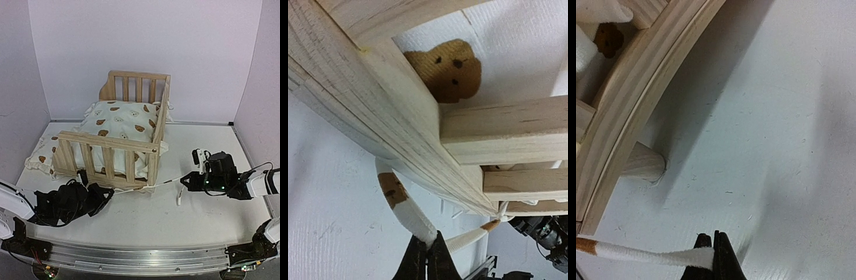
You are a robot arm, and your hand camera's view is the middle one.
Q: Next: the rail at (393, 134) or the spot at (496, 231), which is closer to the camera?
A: rail at (393, 134)
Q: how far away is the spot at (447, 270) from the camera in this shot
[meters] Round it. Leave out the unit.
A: 0.06
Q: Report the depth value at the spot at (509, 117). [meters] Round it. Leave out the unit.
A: 0.07
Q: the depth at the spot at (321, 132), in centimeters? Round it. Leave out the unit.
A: 16
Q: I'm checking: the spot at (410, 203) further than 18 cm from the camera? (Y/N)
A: N
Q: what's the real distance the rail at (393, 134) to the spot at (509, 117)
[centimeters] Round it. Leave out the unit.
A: 4
